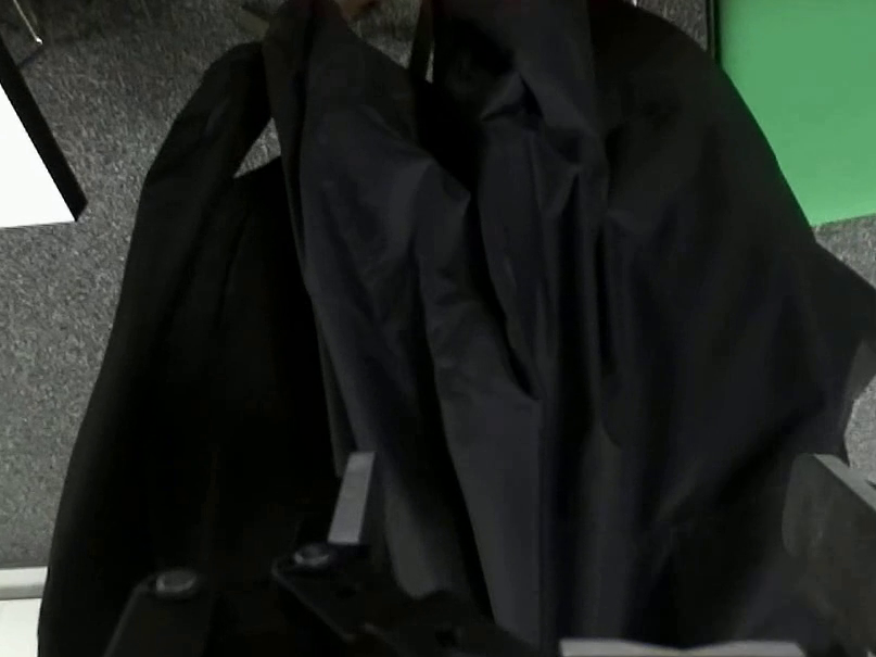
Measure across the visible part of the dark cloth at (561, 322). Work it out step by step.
Real span: about 51.8 cm
Edges: (93, 394), (858, 278)
Span in the image = sqrt((858 - 93)^2 + (394 - 278)^2) = 774 px
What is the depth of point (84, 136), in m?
1.316
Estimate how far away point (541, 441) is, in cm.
34.0
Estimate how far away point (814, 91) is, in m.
0.758
